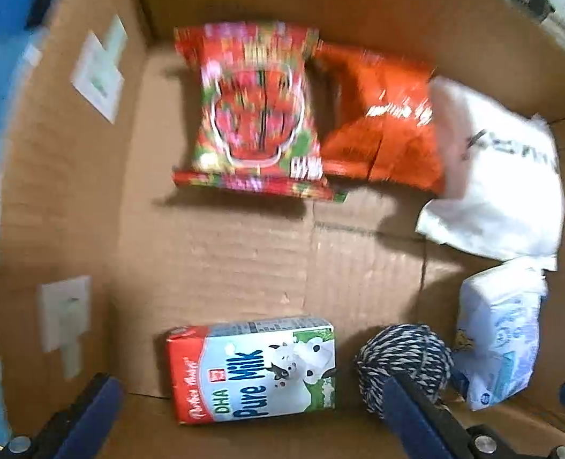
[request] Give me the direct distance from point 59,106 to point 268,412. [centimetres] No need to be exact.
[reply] Approx. 18 centimetres
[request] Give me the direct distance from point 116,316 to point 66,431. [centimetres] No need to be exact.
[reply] Approx. 12 centimetres
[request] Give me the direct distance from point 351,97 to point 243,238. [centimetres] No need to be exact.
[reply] Approx. 10 centimetres
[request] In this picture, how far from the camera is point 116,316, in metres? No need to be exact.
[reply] Approx. 0.18 metres
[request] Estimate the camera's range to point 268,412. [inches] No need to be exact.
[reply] Approx. 6 inches
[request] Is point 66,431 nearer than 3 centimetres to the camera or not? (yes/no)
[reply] No
